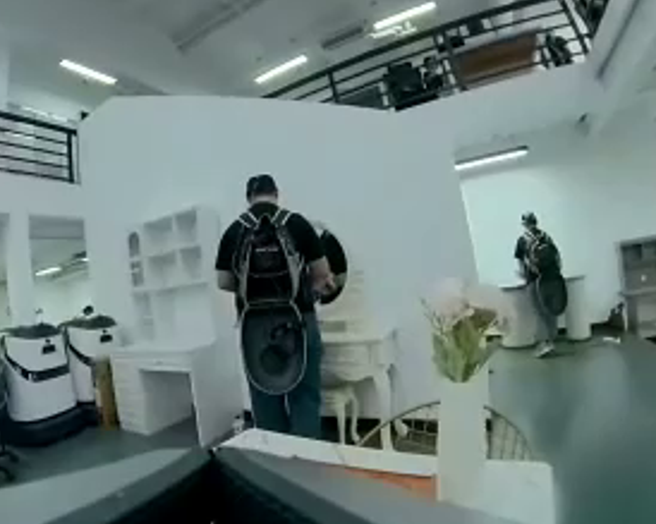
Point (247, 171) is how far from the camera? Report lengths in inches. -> ~108 in
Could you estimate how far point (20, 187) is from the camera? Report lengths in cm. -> ~292 cm
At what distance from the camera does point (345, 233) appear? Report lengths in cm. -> ~253 cm
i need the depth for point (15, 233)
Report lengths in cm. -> ~282 cm
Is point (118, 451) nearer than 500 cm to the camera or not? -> yep
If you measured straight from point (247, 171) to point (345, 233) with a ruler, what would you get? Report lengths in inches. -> ~36 in
